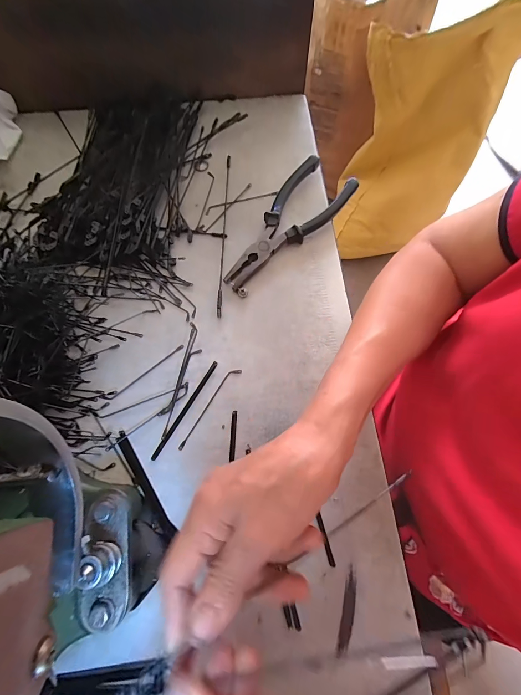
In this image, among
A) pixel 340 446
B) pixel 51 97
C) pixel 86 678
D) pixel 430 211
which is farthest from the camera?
pixel 430 211

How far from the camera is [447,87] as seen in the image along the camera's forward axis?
706 millimetres

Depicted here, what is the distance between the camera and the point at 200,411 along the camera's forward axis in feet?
0.910

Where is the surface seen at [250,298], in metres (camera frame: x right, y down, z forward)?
(-0.010, -0.049, 0.311)

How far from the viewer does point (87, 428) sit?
27.1cm

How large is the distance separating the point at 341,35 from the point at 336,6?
0.054 meters

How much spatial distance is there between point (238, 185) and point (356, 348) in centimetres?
25.4

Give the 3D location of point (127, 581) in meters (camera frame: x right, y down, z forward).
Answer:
(-0.090, 0.159, 0.210)

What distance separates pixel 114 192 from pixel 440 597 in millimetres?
517

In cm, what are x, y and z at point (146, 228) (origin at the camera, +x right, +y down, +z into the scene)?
(-11.9, -12.4, 32.1)

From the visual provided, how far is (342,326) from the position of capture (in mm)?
305

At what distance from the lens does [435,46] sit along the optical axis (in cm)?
63.0

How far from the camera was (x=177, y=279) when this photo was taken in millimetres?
318

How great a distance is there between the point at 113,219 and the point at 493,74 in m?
0.907

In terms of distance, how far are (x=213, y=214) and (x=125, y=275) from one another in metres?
0.117

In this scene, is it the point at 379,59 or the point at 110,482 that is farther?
the point at 379,59

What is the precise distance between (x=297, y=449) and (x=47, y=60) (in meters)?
0.486

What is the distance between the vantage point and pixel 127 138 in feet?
1.202

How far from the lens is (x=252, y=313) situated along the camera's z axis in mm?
308

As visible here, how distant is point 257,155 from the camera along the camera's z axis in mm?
370

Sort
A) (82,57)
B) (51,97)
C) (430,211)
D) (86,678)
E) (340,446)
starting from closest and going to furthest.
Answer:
(340,446), (86,678), (82,57), (51,97), (430,211)

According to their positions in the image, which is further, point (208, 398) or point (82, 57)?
point (82, 57)

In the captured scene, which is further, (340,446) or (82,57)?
(82,57)
